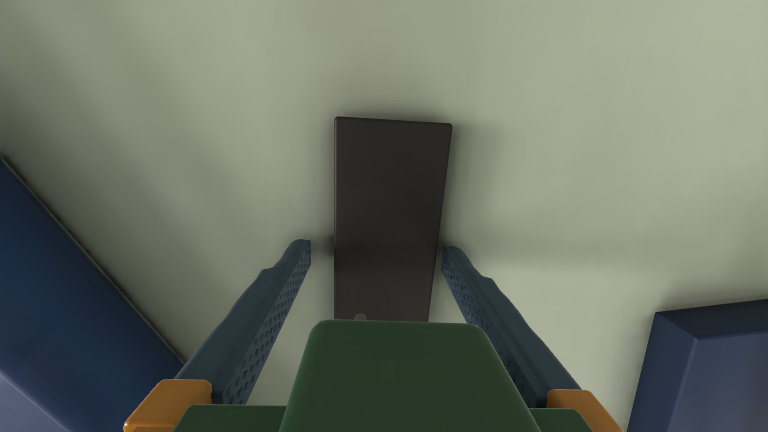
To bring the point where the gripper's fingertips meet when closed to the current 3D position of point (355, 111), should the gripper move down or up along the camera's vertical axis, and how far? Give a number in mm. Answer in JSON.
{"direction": "up", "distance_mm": 82}

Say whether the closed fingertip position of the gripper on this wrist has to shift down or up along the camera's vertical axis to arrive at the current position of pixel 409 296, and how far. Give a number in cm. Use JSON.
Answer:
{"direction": "down", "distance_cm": 2.5}

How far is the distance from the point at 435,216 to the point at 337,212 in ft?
0.177

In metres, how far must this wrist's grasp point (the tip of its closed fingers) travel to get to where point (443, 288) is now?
0.054

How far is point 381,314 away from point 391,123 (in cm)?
11.3

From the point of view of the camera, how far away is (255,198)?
16.0 centimetres

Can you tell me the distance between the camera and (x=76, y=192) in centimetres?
15.5

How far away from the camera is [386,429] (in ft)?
0.099

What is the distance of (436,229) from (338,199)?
57mm

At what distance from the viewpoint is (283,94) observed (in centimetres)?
14.4

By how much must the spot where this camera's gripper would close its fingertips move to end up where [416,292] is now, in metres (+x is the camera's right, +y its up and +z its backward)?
(0.024, -0.022, 0.003)

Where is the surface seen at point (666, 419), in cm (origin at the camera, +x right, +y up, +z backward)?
(20.7, -14.9, -19.7)

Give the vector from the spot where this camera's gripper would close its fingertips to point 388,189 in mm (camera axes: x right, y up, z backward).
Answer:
(6, 38, 23)

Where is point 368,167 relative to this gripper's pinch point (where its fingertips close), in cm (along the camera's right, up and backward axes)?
(-0.4, 4.9, 2.7)

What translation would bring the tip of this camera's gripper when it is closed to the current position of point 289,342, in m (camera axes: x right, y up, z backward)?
(-0.064, -0.066, -0.026)

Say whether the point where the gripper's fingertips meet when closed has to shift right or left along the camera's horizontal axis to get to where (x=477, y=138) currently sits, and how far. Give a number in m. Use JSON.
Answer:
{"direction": "right", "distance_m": 0.058}

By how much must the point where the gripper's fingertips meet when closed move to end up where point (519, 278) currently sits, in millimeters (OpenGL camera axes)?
(97, -19, -18)

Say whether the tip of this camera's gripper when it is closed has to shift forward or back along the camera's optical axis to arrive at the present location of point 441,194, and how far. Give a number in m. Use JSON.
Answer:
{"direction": "back", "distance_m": 0.021}

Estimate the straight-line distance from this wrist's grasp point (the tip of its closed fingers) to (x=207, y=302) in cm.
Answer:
12.0

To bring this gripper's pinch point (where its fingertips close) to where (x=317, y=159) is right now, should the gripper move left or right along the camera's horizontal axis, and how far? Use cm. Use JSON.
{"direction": "left", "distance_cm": 3.4}
